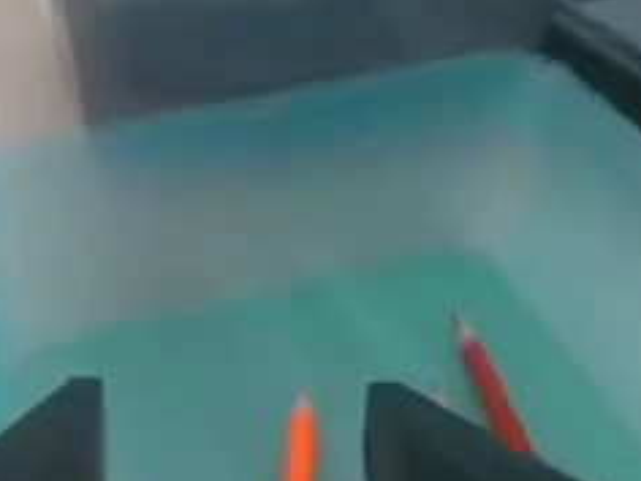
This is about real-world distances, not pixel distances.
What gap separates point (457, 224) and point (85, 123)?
5.69 inches

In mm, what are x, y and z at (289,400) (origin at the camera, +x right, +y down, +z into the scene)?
(-10, 47, 259)

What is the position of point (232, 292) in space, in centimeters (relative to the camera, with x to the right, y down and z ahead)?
(-2.9, 1.7, 28.5)

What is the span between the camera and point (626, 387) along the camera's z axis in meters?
0.28

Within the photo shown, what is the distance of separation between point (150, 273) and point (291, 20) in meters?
0.10

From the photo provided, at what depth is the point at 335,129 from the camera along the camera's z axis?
10.48 inches

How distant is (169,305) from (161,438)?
4.9 centimetres

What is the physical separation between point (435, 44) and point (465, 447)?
26.7cm

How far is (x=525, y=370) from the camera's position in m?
0.28

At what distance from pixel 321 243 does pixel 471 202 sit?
56mm

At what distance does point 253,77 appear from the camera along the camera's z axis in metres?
0.32

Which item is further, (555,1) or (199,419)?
(555,1)

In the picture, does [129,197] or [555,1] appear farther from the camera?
[555,1]

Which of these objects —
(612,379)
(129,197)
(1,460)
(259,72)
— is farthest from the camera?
(259,72)

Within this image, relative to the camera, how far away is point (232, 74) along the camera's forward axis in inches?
12.32

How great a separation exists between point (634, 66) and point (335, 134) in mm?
176

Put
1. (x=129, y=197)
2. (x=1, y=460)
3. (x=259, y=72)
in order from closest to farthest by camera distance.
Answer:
(x=1, y=460), (x=129, y=197), (x=259, y=72)

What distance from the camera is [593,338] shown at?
29.2 centimetres

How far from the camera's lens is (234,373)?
26.5 centimetres

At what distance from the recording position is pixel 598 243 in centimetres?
30.8

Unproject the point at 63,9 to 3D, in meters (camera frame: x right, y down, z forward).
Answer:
(-0.089, -0.080, 0.298)

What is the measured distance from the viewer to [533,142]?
304 mm
